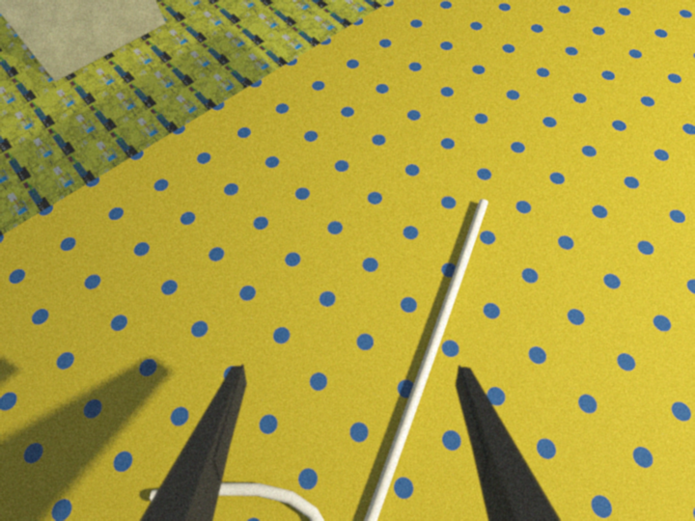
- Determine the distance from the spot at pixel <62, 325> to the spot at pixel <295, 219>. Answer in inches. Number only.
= 6.1
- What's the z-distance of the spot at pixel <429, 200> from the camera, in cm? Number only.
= 29.6
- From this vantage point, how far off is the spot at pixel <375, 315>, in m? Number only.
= 0.263
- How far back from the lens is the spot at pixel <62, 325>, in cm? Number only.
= 26.4
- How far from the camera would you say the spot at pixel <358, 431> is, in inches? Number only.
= 9.3
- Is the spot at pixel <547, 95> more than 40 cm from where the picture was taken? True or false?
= False
